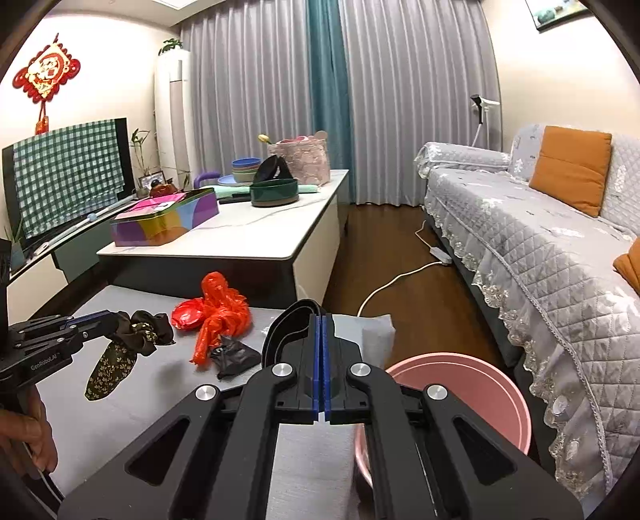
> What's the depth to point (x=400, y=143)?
~187 centimeters
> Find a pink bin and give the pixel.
(x=472, y=395)
